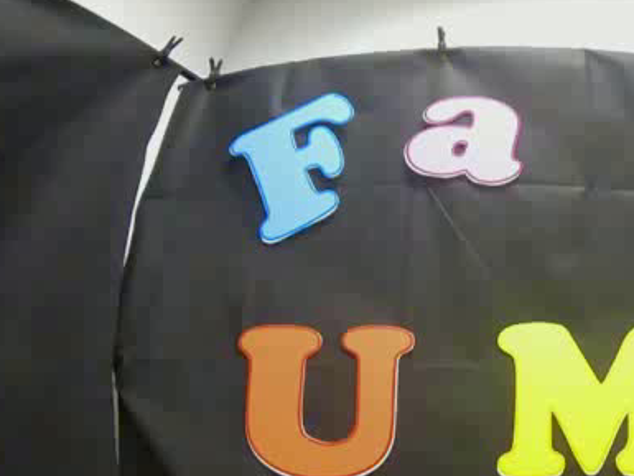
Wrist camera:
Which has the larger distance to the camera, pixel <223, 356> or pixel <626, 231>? Pixel <223, 356>.
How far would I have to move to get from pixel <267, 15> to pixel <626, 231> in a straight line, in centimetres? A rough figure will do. 162 cm.
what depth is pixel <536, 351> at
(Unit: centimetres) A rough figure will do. 78 cm.
